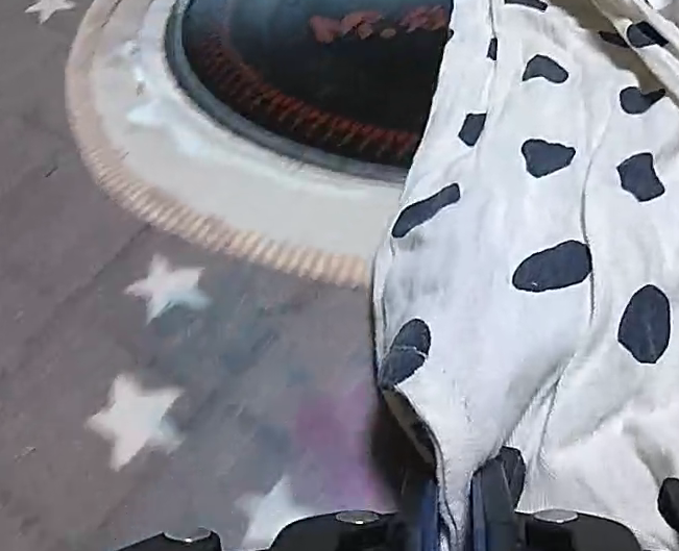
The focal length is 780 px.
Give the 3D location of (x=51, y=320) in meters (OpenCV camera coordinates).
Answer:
(-0.081, 0.012, 0.207)

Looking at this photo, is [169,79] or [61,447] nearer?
[61,447]

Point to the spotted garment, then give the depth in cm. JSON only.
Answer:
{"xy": [637, 190], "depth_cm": 22.2}

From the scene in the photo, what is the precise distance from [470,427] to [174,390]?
7.8cm

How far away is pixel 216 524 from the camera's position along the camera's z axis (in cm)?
16.6

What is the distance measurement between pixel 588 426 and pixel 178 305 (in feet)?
0.368

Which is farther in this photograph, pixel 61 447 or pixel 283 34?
pixel 283 34

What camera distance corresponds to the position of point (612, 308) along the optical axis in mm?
186

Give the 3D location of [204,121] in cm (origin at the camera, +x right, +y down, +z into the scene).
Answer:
(-4.9, -5.5, 27.3)

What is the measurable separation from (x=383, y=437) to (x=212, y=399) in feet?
0.142

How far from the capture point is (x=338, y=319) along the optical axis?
0.207 meters

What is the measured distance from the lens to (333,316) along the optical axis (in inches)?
8.17

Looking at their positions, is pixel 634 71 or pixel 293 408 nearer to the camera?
pixel 293 408

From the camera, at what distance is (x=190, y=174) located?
250 millimetres

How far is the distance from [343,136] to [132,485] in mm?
144

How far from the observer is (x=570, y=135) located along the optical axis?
0.243 m

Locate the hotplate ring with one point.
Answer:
(293, 65)

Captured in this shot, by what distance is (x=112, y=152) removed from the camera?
259 millimetres

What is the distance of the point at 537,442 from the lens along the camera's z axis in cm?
15.9
